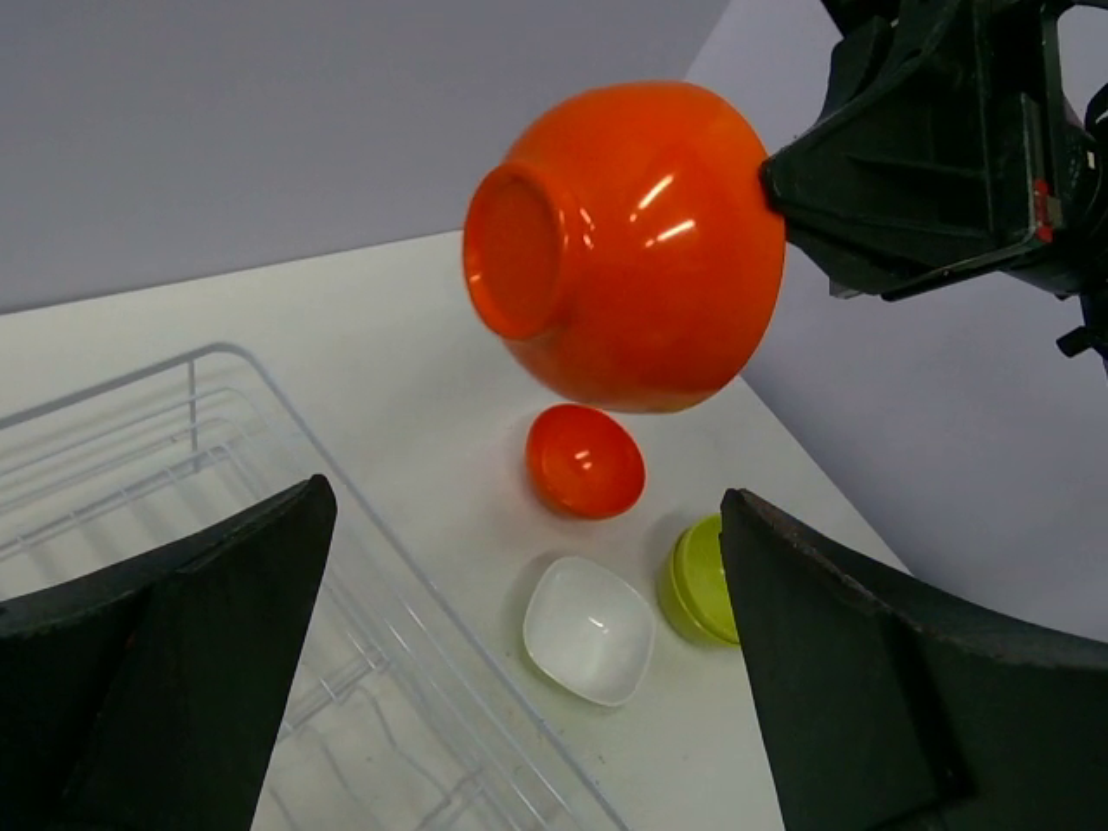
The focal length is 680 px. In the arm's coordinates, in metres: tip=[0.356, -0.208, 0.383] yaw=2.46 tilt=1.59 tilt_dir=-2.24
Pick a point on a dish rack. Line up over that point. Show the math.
Dish rack: at (405, 734)
Going straight down, the gripper lands at: (298, 806)
Error right in the picture ≈ 0.059 m
Error up in the picture ≈ 0.049 m
Picture right, in the arm's axes = (cos(yaw), sin(yaw)) = (cos(2.46), sin(2.46)) = (-0.777, 0.630)
Picture up, in the arm's axes = (-sin(yaw), cos(yaw)) = (-0.630, -0.777)
Move = error right × picture right + error up × picture up = 0.059 × (-0.777, 0.630) + 0.049 × (-0.630, -0.777) = (-0.077, -0.001) m
Target = tip + move = (0.356, -0.208) + (-0.077, -0.001) = (0.279, -0.209) m
Length of the move = √((-0.077)² + (-0.001)²) = 0.077 m
Lined up already (within 0.02 m)? 0.077 ≥ 0.02, so no
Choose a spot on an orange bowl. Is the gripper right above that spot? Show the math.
Orange bowl: at (625, 238)
Going straight down, the gripper lands at: (298, 806)
Error right in the picture ≈ 0.015 m
Error up in the picture ≈ 0.073 m
Picture right, in the arm's axes = (cos(yaw), sin(yaw)) = (cos(2.46), sin(2.46)) = (-0.777, 0.630)
Picture up, in the arm's axes = (-sin(yaw), cos(yaw)) = (-0.630, -0.777)
Move = error right × picture right + error up × picture up = 0.015 × (-0.777, 0.630) + 0.073 × (-0.630, -0.777) = (-0.058, -0.047) m
Target = tip + move = (0.356, -0.208) + (-0.058, -0.047) = (0.298, -0.255) m
Length of the move = √((-0.058)² + (-0.047)²) = 0.075 m
Lined up (within 0.02 m)? 0.075 ≥ 0.02, so no
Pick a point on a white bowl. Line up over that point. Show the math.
White bowl: at (586, 622)
Going straight down, the gripper lands at: (298, 806)
Error right in the picture ≈ 0.190 m
Error up in the picture ≈ 0.150 m
Picture right, in the arm's axes = (cos(yaw), sin(yaw)) = (cos(2.46), sin(2.46)) = (-0.777, 0.630)
Picture up, in the arm's axes = (-sin(yaw), cos(yaw)) = (-0.630, -0.777)
Move = error right × picture right + error up × picture up = 0.190 × (-0.777, 0.630) + 0.150 × (-0.630, -0.777) = (-0.242, 0.003) m
Target = tip + move = (0.356, -0.208) + (-0.242, 0.003) = (0.114, -0.205) m
Length of the move = √((-0.242)² + 0.003²) = 0.242 m
Lined up already (within 0.02 m)? 0.242 ≥ 0.02, so no
